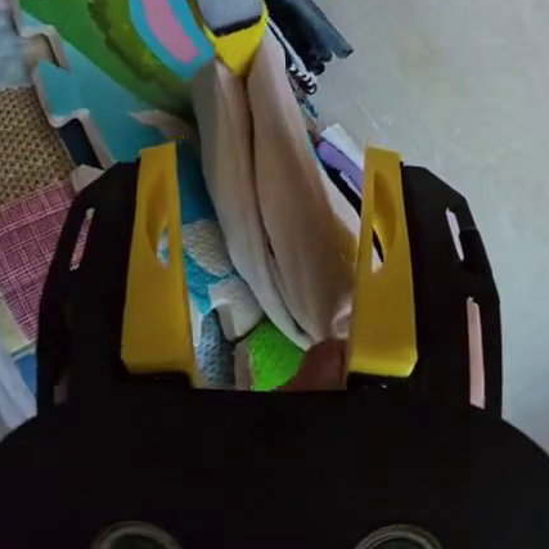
At what distance from the camera does the point at x=64, y=145 appear in meters? Tell me briefly. -> Roughly 0.227 m.
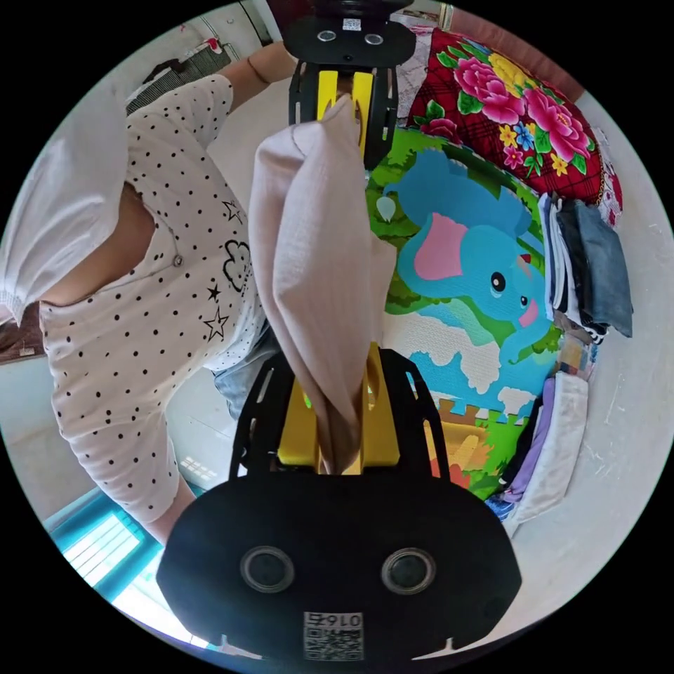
At what distance from the camera does the point at x=467, y=224 appear in meters? Tell me briefly. -> Roughly 0.378 m.
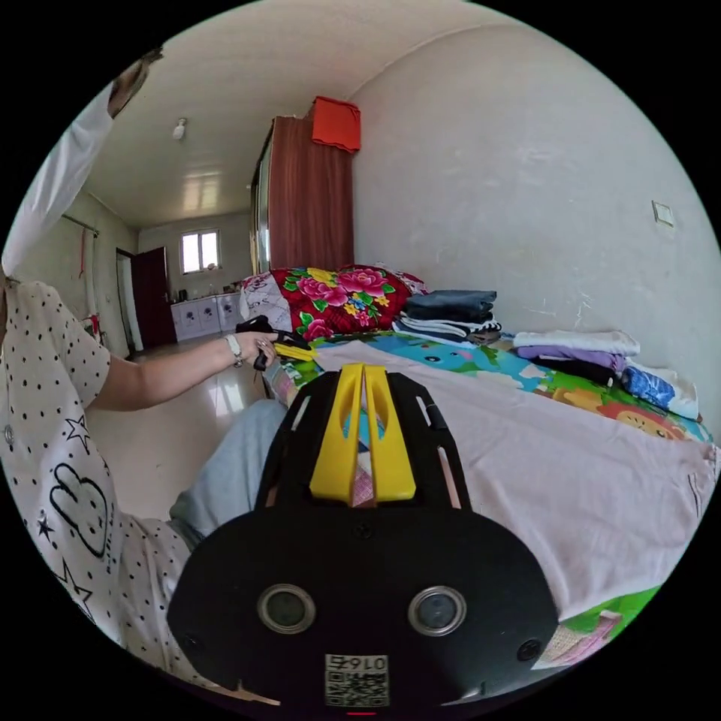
At what distance from the camera does the point at x=414, y=217 appear in meters? Tell me briefly. -> Roughly 1.215 m.
